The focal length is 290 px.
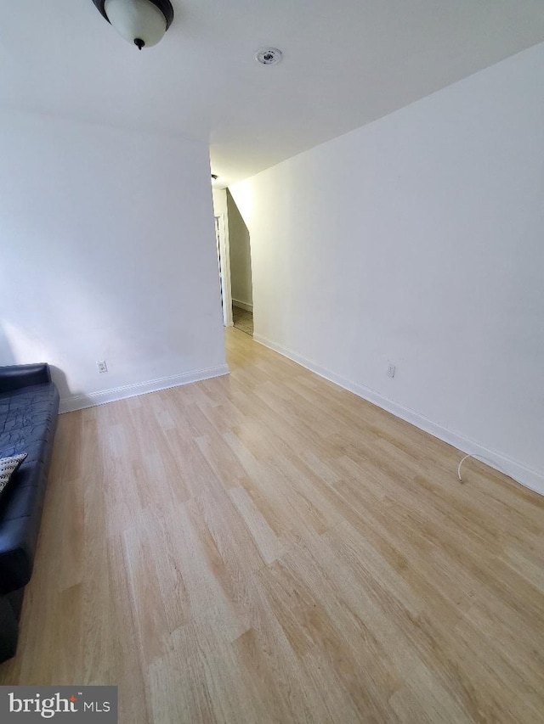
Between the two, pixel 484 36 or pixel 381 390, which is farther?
pixel 381 390

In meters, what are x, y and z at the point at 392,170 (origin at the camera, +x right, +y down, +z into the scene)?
(0.89, -1.43, 2.15)

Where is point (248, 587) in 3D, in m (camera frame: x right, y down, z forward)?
(-0.10, 0.96, 1.22)

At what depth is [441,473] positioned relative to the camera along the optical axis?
72.6 inches

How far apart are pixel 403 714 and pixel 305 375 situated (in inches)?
103

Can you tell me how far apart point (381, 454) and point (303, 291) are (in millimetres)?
2012

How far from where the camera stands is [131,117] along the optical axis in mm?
2135

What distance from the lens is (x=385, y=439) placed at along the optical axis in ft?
7.15

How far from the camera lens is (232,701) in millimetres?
914

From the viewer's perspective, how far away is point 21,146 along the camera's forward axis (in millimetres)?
2078

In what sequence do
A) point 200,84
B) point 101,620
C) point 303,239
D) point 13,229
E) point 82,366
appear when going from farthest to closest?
point 303,239 → point 82,366 → point 13,229 → point 200,84 → point 101,620

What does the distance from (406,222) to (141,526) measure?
260 cm

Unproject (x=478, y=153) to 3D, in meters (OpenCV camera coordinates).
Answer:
(1.20, -1.21, 1.68)

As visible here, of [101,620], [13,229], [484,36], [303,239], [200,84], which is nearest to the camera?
[101,620]

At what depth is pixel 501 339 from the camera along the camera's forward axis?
1.75 metres

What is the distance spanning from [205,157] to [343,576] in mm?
3301

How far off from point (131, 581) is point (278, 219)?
354cm

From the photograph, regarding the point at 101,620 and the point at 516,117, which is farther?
the point at 516,117

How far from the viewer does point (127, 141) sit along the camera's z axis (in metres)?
2.37

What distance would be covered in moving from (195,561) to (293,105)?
2.79 meters

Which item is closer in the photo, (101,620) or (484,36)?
(101,620)

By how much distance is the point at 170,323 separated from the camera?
2.95 meters

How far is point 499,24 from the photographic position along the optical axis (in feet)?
4.21
